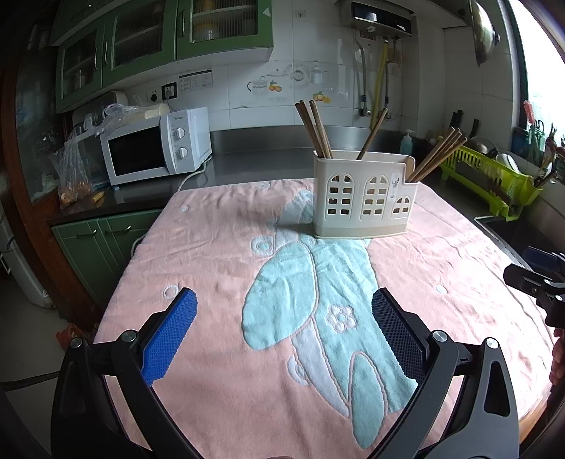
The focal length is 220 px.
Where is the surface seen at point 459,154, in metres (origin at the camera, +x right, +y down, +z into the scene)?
(0.686, -0.289, 0.613)

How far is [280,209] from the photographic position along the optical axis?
0.476 meters

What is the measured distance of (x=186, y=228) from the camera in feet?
1.364

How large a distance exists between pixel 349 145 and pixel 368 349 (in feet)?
3.671

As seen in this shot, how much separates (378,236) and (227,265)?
0.885 ft

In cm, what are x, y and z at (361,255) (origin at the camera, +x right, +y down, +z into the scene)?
(12.4, 4.4, 33.9)

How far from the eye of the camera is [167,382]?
163mm

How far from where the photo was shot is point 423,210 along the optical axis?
0.466m

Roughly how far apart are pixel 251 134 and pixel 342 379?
1079mm

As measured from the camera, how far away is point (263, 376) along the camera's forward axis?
0.603 feet

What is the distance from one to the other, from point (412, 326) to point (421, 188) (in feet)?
2.181

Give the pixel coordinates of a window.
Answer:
(544, 71)

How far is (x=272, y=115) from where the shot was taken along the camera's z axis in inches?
39.52

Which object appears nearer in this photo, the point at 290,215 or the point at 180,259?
the point at 180,259

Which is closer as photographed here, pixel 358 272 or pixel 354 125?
pixel 358 272

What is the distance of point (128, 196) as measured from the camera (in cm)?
65.0

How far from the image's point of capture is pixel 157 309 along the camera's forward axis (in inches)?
9.65
